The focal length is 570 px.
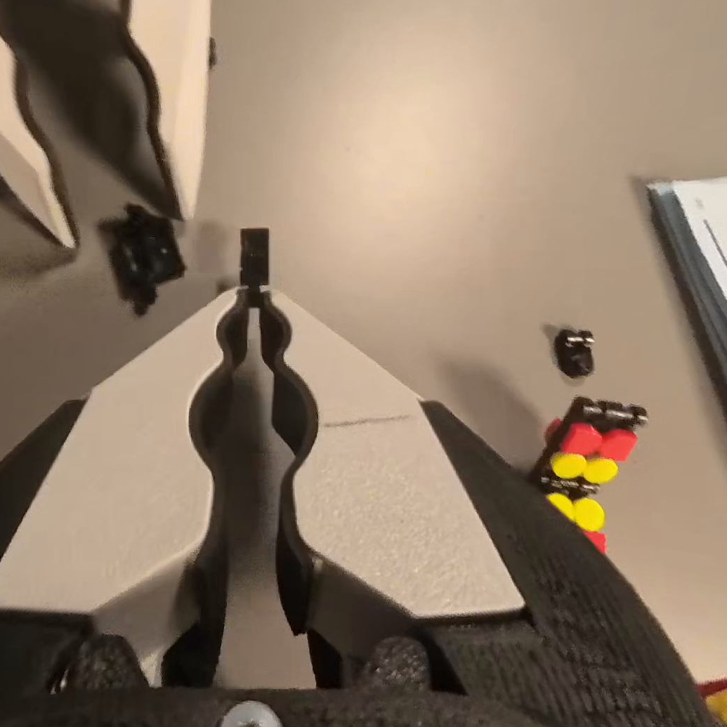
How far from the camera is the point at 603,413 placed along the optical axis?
15.2 cm

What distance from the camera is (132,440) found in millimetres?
83

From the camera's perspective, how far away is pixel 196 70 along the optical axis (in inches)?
5.43

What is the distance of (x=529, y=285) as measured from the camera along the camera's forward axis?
18.8 centimetres

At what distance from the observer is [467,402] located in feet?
0.56

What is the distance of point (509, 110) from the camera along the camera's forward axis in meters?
0.21

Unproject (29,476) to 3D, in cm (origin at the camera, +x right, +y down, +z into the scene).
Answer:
(-4.9, 1.6, 7.4)

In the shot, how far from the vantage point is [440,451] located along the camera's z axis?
9.0cm

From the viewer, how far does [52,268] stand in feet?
0.48

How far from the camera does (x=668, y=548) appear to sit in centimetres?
17.6

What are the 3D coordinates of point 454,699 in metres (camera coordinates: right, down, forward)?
(0.007, 0.031, 0.056)
